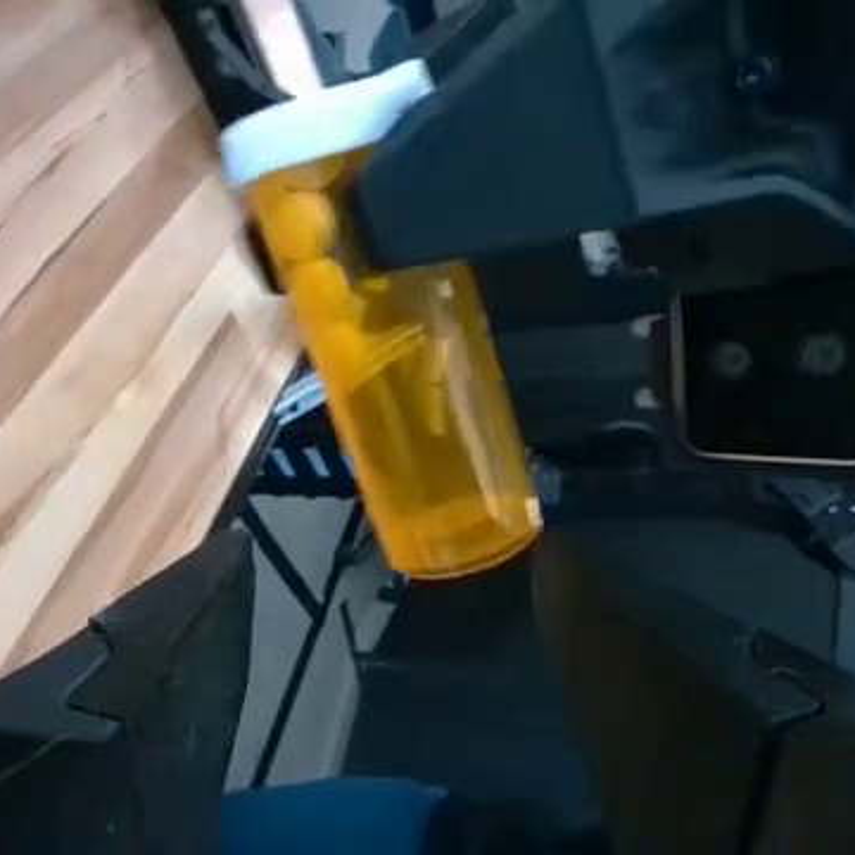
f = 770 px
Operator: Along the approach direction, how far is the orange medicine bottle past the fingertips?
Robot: 1.5 cm
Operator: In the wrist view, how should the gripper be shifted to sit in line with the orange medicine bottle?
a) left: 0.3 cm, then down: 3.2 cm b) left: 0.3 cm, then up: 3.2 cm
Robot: b
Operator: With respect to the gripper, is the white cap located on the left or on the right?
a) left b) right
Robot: a
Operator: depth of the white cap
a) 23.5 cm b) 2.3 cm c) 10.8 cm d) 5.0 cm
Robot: c
